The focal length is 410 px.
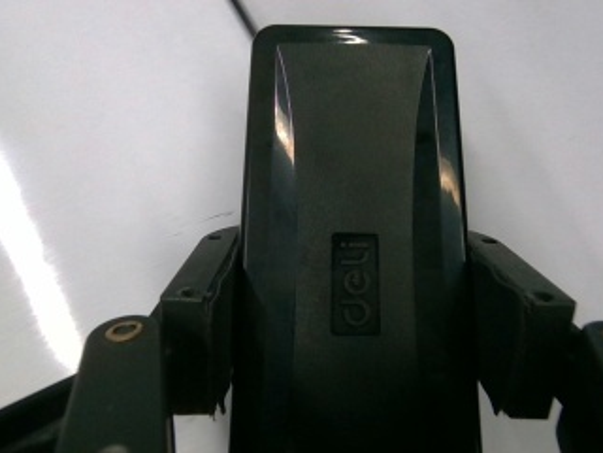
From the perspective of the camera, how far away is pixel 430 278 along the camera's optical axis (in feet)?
0.243

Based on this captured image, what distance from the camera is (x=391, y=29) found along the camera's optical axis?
89 mm

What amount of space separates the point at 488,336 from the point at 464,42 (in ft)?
0.389

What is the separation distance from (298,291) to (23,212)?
8.8cm

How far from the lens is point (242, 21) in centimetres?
13.5

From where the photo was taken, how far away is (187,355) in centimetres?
6.4

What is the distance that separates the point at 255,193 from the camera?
80 mm

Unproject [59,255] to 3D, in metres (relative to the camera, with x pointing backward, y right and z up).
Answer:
(-0.112, -0.066, -0.008)

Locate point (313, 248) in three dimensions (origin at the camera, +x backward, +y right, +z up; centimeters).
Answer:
(-7.6, 0.2, -0.4)

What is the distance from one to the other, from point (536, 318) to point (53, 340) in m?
0.111

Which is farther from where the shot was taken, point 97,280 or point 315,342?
point 97,280

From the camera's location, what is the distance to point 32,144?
0.118 m

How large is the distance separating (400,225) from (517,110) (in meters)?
0.097

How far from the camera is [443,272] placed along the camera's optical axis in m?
0.075

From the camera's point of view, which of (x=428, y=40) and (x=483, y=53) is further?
(x=483, y=53)

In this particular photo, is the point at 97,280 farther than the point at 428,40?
Yes

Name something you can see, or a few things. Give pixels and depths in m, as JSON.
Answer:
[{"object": "black board eraser", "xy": [349, 234], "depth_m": 0.076}]

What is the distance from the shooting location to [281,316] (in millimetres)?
72
